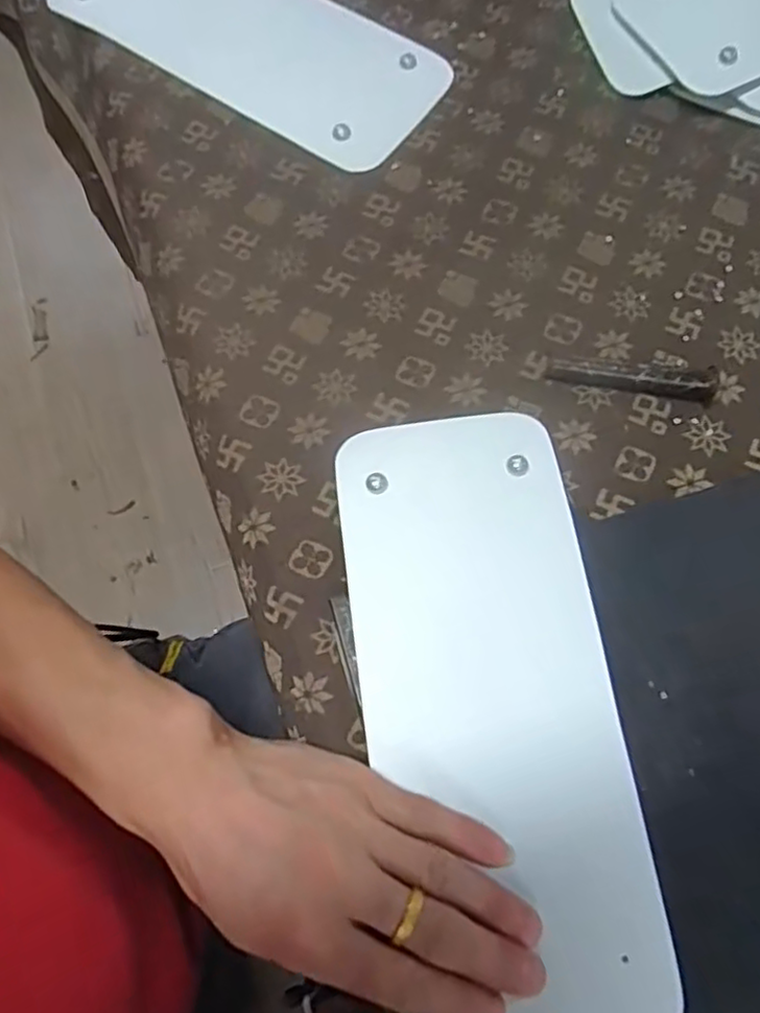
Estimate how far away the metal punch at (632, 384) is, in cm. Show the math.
Edge pixels: (544, 378), (719, 385)
Real size ≈ 10.0 cm
Size in pixels = √((719 - 544)² + (385 - 378)²) = 175 px
Focal length ≈ 680 px
Distance from the camera = focal length × real size / size in pixels = 680 × 10.0 / 175 = 38.9 cm
